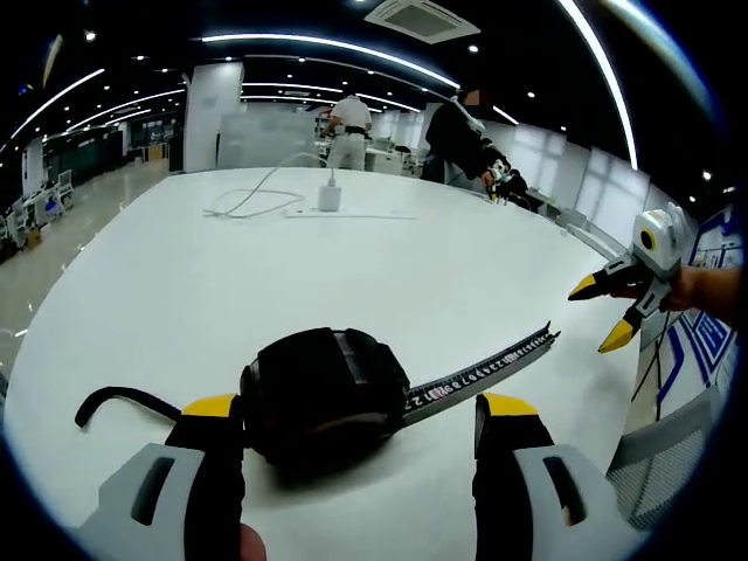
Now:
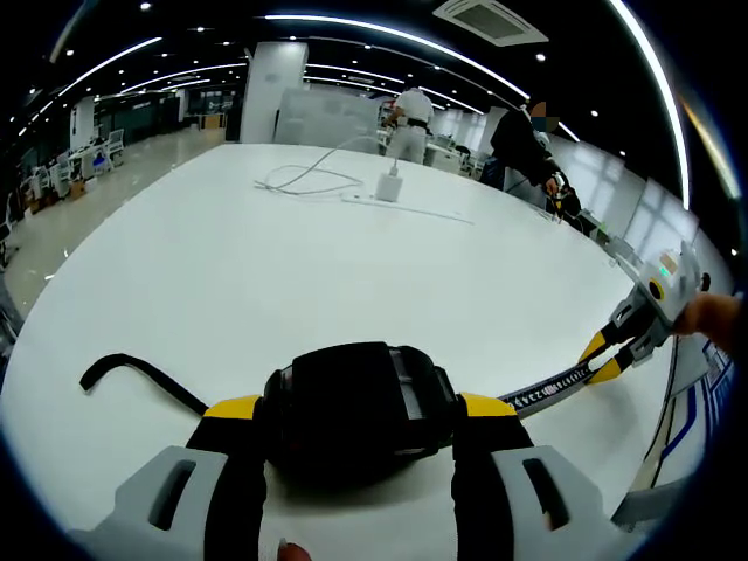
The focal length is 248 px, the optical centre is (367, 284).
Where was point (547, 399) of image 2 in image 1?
[509, 366]
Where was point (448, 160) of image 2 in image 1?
[388, 162]
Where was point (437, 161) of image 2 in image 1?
[378, 165]
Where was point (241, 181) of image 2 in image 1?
[190, 212]
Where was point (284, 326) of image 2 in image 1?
[250, 340]
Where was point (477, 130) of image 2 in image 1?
[415, 128]
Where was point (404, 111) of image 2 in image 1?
[341, 120]
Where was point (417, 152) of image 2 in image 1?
[358, 158]
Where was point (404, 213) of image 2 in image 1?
[348, 220]
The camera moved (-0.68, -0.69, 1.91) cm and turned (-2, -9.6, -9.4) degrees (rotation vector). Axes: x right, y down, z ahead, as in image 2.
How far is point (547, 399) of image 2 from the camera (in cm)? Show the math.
Match in image 1: (509, 366)
Lens distortion: too large to triangulate
Estimated depth ≈ 16.4 cm
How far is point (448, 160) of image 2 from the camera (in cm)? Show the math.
Match in image 1: (388, 162)
Lens distortion: too large to triangulate
Estimated depth ≈ 286.6 cm
